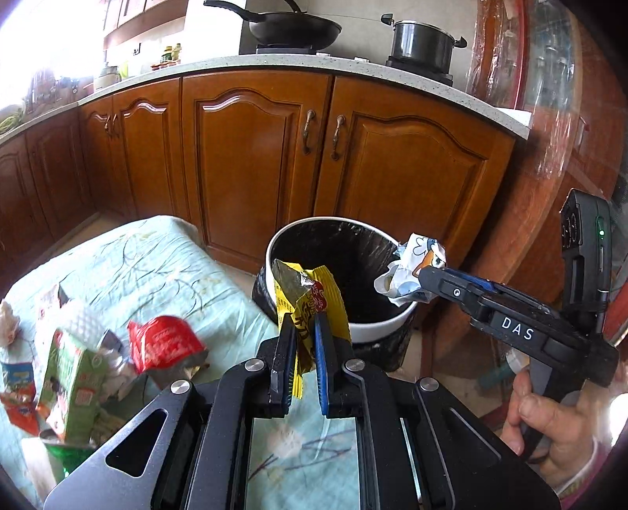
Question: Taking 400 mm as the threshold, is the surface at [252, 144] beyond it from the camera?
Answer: Yep

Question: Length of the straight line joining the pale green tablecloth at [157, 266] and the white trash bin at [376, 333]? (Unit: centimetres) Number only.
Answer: 27.5

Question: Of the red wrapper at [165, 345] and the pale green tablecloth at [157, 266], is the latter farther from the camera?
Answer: Yep

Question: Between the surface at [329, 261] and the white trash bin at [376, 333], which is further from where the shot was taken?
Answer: surface at [329, 261]

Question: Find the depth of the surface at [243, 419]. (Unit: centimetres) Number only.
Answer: 5.0

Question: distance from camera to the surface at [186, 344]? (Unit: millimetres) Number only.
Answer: 165

